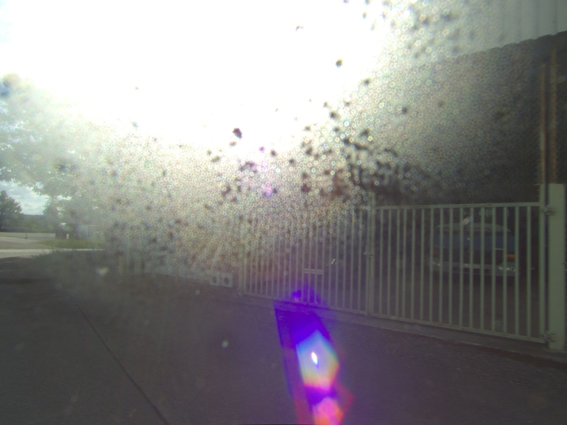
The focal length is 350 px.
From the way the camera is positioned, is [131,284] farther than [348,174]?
No

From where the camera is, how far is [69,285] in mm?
8495

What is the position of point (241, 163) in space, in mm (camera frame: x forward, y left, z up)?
(14670, 1770, 1990)

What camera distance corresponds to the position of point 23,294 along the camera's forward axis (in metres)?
7.30

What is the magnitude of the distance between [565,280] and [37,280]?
10848mm

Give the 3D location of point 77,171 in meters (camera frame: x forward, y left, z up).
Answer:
(18.82, 11.24, 2.16)

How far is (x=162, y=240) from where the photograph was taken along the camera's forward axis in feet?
37.9

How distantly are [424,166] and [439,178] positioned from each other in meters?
2.37

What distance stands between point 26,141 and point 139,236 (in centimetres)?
1091

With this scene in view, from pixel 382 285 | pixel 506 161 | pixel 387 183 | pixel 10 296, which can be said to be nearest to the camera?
pixel 10 296

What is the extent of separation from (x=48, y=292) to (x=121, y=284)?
1.52 m

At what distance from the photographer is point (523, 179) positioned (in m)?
16.4

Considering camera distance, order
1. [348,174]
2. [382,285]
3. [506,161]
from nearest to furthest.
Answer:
[382,285] → [506,161] → [348,174]

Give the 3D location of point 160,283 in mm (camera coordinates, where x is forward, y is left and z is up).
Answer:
(8656, 3095, -1730)

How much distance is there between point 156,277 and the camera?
9.77 meters

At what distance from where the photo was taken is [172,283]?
8.74 m

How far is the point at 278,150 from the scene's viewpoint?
15701 millimetres

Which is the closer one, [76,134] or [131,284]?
[131,284]

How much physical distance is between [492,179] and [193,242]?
14.7m

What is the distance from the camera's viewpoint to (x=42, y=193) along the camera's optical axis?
58.0 ft

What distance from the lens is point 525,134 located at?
38.4 feet

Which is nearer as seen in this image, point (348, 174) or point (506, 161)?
point (506, 161)

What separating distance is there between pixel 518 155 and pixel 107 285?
590 inches
